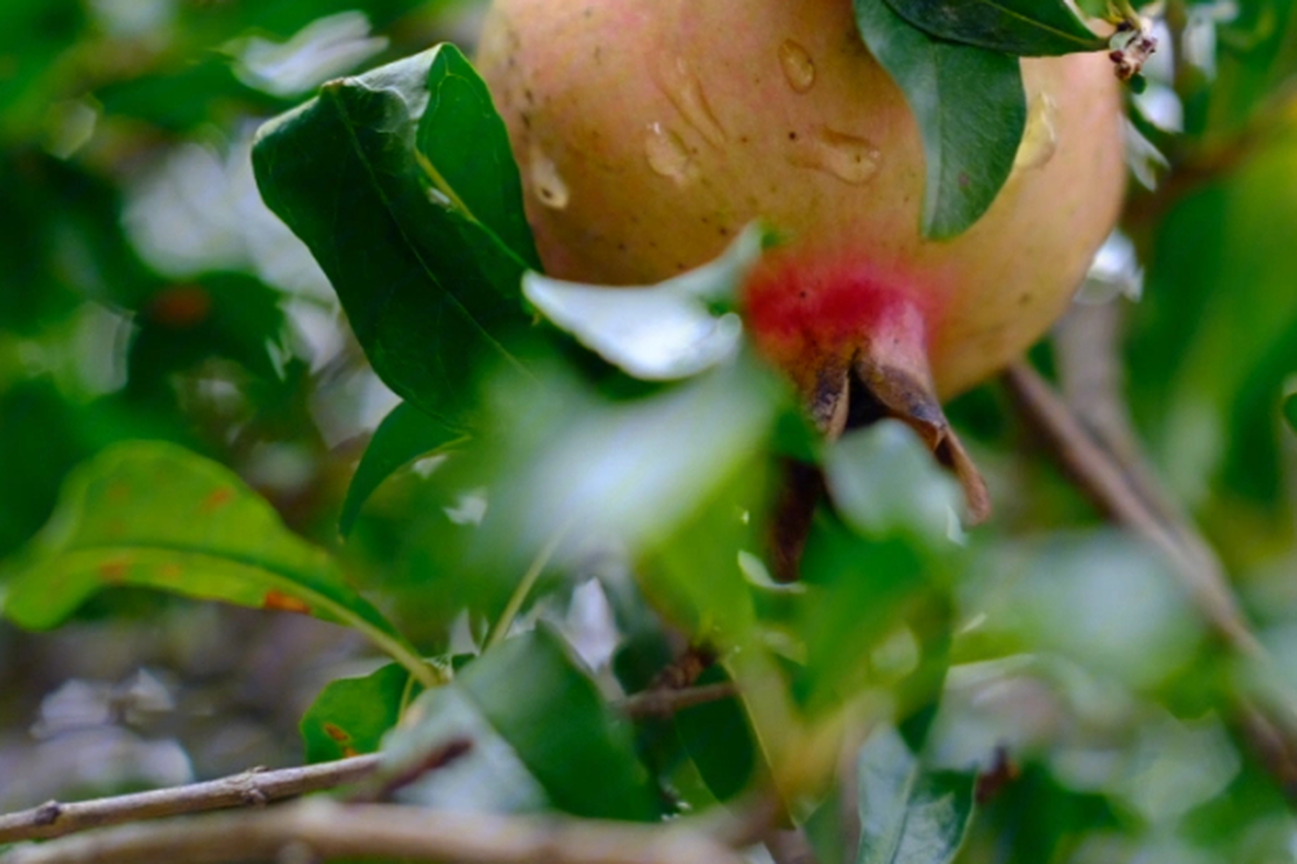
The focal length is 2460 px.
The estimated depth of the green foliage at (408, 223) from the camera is 29 centimeters.
